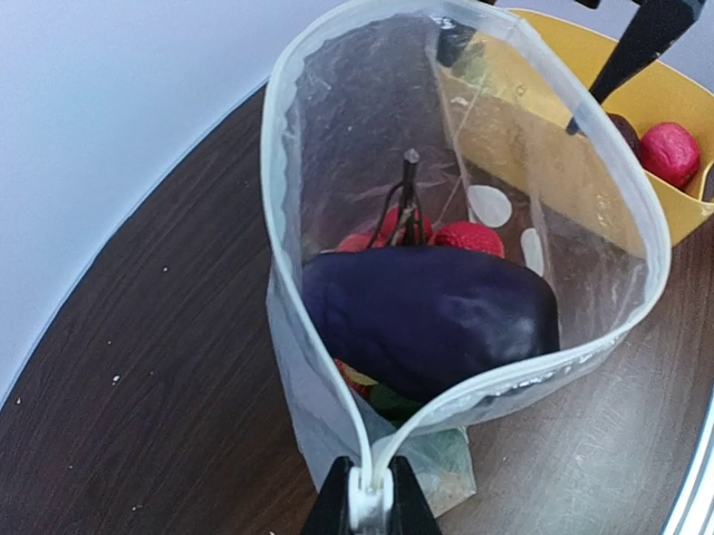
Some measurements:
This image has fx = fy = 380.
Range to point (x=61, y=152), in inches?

Somewhere near 13.7 inches.

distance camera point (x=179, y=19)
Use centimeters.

Roughly 38.7 centimeters.

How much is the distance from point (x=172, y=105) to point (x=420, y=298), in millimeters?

~507 millimeters

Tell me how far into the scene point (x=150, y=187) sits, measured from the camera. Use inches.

18.5 inches from the camera.

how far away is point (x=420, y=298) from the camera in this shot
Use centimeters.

Roughly 13.5 centimeters.

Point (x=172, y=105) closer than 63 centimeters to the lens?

Yes.

